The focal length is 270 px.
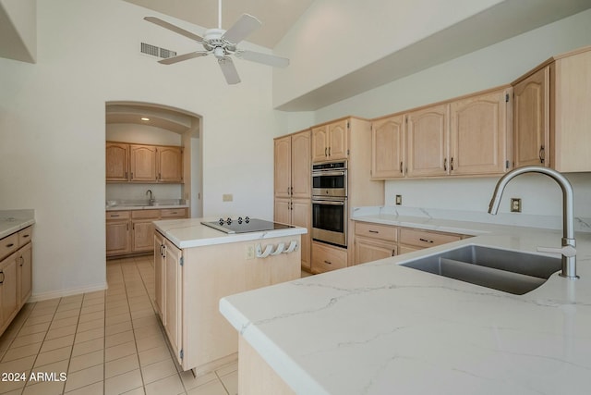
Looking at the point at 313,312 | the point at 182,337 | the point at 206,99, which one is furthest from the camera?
the point at 206,99

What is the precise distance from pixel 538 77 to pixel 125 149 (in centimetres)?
592

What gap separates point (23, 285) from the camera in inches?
102

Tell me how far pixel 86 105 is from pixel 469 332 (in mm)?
4057

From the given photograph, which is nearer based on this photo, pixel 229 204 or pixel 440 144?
pixel 440 144

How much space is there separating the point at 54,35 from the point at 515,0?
14.5ft

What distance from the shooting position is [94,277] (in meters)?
3.24

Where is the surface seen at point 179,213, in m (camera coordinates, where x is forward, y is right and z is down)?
(5.25, -2.25, 0.30)

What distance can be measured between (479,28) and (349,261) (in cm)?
257

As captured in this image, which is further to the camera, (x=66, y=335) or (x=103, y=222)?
(x=103, y=222)

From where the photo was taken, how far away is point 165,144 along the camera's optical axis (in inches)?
226

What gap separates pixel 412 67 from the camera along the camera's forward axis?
9.96 ft

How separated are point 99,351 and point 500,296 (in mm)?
2597

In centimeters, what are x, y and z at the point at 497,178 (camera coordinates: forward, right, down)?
(258, 192, -18)

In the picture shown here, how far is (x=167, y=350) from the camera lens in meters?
2.09

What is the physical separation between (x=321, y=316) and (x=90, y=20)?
4.26 metres

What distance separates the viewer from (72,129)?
3105mm

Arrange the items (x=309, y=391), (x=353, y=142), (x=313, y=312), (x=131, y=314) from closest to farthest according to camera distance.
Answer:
(x=309, y=391)
(x=313, y=312)
(x=131, y=314)
(x=353, y=142)

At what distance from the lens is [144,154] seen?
531cm

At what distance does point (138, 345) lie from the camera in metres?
2.14

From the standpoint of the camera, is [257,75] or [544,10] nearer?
[544,10]

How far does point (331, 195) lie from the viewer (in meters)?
3.45

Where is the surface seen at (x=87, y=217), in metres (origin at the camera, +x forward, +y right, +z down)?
(3.19, -2.45, 0.24)
